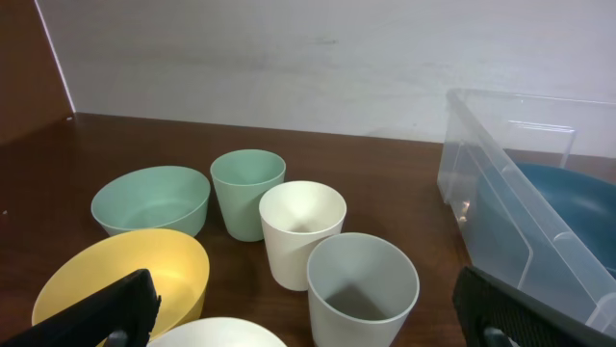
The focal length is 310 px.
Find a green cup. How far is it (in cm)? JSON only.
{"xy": [246, 172], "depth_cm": 37.2}
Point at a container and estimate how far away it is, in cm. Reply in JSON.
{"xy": [510, 129], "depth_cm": 44.0}
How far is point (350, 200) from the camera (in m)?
0.431
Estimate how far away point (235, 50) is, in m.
0.567
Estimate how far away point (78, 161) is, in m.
0.491
